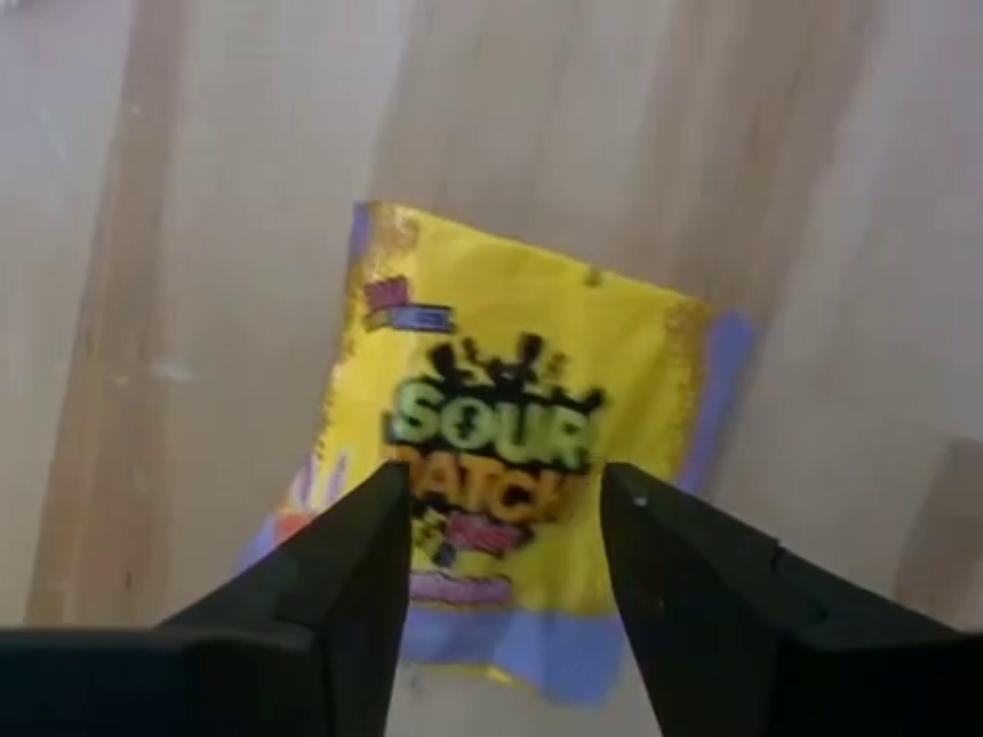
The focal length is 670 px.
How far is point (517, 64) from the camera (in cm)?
11.5
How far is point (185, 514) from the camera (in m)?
0.128
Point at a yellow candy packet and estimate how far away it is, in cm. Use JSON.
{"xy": [531, 369], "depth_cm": 10.9}
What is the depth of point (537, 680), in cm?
13.0
